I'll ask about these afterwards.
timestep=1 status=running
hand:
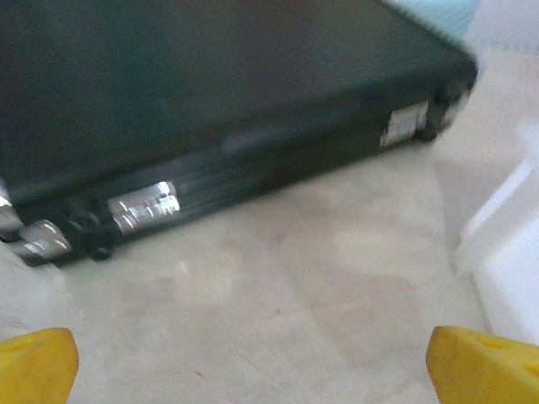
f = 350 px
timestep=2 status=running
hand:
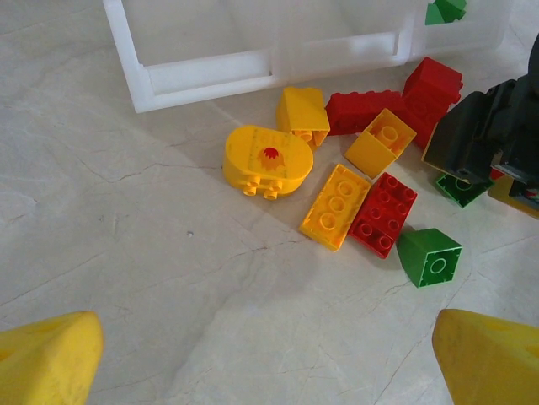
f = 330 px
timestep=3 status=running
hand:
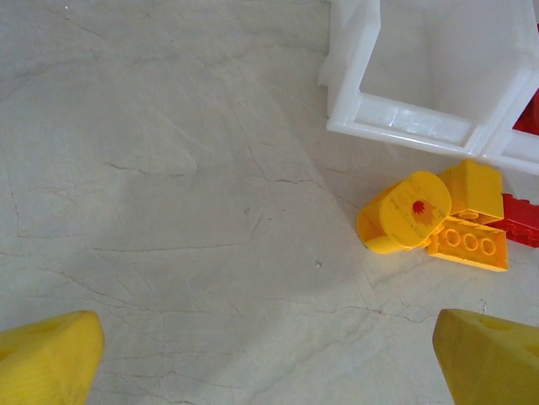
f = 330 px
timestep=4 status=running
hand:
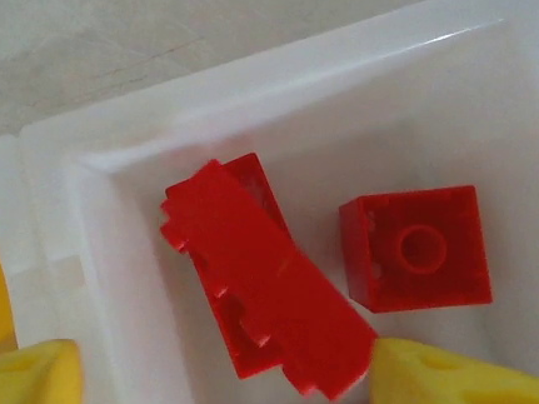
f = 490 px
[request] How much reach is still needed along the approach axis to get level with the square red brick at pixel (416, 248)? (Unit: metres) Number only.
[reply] 0.048
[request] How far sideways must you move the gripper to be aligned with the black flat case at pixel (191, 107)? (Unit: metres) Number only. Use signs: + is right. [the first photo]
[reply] -0.029
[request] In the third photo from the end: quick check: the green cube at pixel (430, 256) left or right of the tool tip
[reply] right
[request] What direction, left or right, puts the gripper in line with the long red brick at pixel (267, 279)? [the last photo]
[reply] right
